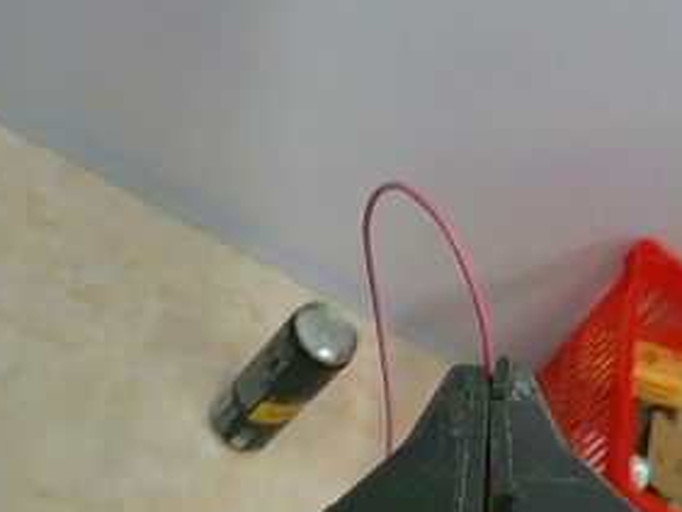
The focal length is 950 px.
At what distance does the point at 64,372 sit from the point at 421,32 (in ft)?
1.28

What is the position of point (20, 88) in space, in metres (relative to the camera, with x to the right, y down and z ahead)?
(-0.277, -0.147, 0.883)

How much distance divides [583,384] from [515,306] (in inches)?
5.61

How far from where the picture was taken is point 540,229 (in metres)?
0.89

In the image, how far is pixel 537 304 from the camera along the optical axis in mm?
944

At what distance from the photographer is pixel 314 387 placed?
732mm

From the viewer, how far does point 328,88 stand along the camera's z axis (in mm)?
827

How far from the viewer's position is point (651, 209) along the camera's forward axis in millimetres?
847

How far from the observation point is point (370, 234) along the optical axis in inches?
36.02

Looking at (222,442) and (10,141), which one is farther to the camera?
(10,141)

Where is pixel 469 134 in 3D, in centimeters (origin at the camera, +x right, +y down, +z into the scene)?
(11.4, -10.7, 83.1)

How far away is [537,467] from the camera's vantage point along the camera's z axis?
0.321ft

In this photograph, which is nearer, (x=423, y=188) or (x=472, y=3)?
(x=472, y=3)

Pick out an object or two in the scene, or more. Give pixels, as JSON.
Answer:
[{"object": "red cable", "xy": [406, 188]}]

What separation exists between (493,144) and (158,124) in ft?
0.99

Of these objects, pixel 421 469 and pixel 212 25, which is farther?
pixel 212 25

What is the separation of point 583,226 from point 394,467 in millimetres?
806

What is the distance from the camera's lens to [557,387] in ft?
2.96
